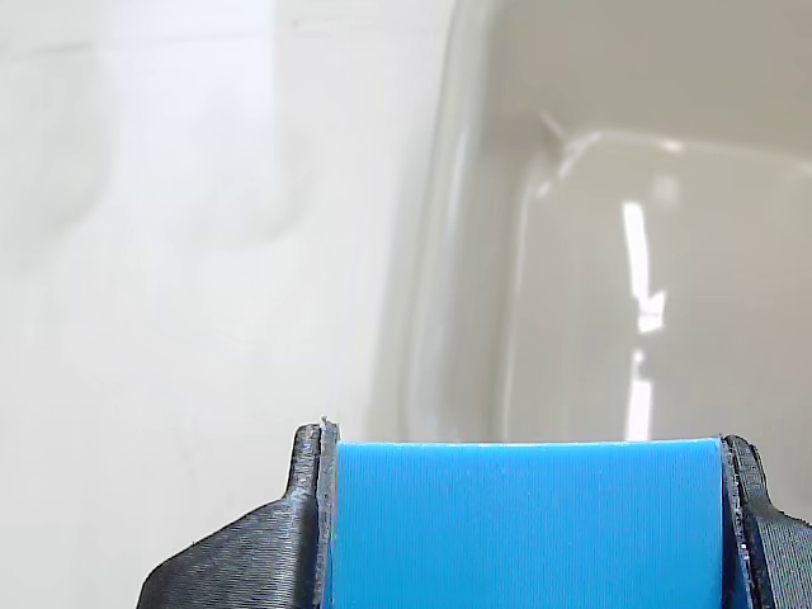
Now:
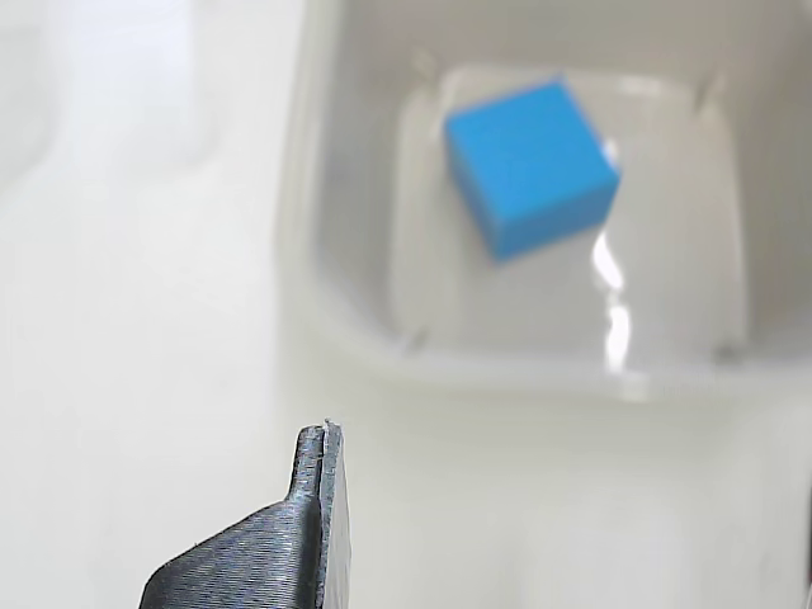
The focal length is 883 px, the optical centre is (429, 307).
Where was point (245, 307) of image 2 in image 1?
[347, 356]
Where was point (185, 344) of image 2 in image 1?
[277, 395]
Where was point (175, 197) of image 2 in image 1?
[263, 225]
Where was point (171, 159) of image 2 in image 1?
[258, 180]
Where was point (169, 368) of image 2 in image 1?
[258, 422]
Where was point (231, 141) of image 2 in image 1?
[328, 163]
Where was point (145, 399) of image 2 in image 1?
[229, 455]
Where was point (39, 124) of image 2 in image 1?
[100, 133]
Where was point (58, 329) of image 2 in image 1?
[125, 370]
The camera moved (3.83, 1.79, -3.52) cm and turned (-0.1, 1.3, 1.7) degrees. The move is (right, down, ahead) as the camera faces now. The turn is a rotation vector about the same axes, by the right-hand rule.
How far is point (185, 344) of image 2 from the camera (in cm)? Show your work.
In image 1: (277, 395)
Lens distortion: too large to triangulate
Depth by eye ~ 34.3 cm
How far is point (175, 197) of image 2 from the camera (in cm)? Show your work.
In image 1: (263, 225)
Lens distortion: too large to triangulate
Depth by eye ~ 36.4 cm
